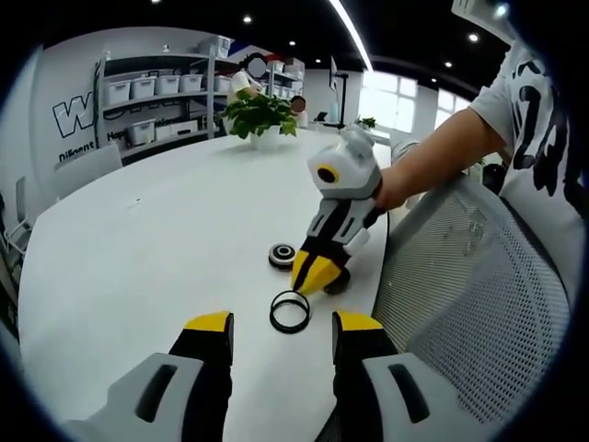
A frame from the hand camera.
[INFO] pixel column 438, row 280 camera range: 0.188 m
[INFO] closer to viewer pixel column 287, row 225 vs pixel column 377, row 214: pixel column 377, row 214
[INFO] pixel column 158, row 168 depth: 0.676 m
